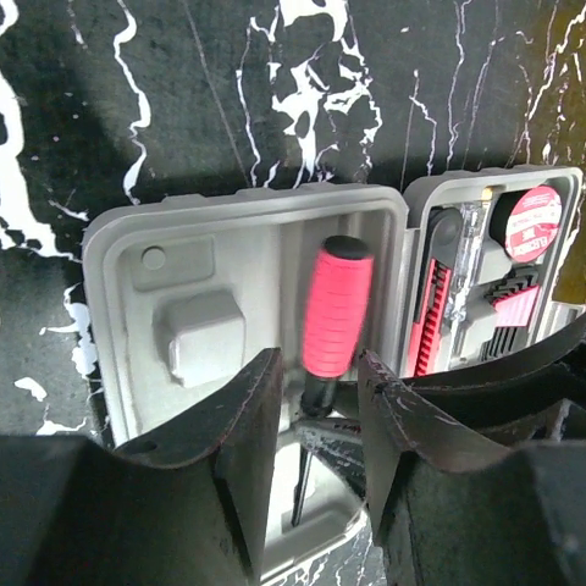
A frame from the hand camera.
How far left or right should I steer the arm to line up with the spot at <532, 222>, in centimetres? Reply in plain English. Close to 11 cm to the right.
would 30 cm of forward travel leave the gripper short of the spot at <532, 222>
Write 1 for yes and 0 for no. 0
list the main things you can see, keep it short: grey tool case, red-handled screwdriver, roll of electrical tape, hex keys, black gripper fingers
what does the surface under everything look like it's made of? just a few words dark marble with white veins
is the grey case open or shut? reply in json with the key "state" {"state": "open"}
